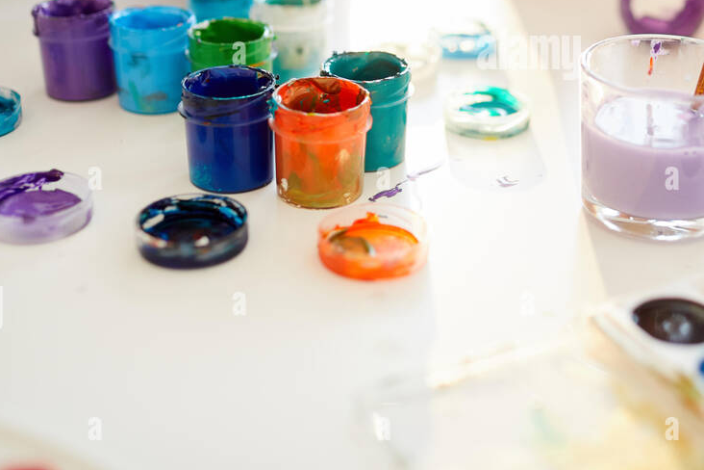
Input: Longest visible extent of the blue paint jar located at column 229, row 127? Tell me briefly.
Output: Maybe 43 mm.
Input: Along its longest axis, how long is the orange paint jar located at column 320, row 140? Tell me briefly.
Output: I'd guess 43 mm.
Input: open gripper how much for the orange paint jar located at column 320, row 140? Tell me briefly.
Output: 29 mm or so.
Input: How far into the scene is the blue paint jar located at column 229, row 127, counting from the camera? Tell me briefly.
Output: It's roughly 446 mm from the lens.
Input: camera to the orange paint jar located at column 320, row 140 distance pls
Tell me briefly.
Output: That's 438 mm.
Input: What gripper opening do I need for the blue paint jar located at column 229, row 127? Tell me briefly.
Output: Probably around 28 mm.
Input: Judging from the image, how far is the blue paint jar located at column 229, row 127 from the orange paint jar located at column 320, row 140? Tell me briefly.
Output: Looks like 33 mm.
